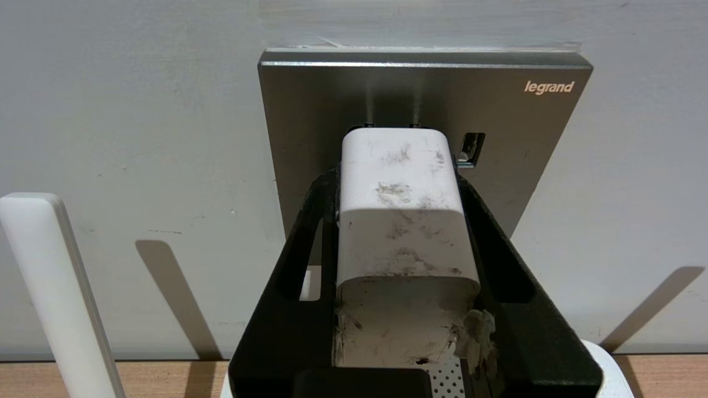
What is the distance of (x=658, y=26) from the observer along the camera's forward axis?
10.7 centimetres

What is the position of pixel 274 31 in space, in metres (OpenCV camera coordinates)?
(-0.022, -0.045, 0.107)

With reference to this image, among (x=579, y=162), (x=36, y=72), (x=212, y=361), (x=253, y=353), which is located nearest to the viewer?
(x=253, y=353)

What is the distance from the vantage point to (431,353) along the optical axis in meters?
0.10

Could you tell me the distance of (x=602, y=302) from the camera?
0.22 metres

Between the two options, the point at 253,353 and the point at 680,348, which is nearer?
the point at 253,353

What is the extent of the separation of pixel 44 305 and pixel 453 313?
11.3 centimetres

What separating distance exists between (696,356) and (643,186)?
0.622 feet

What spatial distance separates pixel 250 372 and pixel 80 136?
0.361 ft

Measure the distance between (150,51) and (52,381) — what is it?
0.24 metres

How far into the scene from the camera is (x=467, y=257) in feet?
0.30

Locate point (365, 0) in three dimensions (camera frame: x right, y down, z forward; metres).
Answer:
(0.003, -0.051, 0.102)

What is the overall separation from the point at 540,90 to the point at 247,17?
0.08 metres

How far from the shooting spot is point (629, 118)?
12.8cm

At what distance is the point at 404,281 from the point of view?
0.293 feet

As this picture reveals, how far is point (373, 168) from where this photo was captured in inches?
4.24

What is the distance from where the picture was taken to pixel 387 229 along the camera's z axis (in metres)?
0.10

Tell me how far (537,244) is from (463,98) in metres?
0.10

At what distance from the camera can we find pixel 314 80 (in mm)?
107

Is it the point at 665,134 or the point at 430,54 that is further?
the point at 665,134

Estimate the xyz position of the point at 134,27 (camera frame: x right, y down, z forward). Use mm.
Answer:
(-59, -46, 107)

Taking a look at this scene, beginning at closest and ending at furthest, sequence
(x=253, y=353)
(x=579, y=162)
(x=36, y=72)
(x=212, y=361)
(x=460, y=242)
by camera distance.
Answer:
(x=253, y=353), (x=460, y=242), (x=36, y=72), (x=579, y=162), (x=212, y=361)
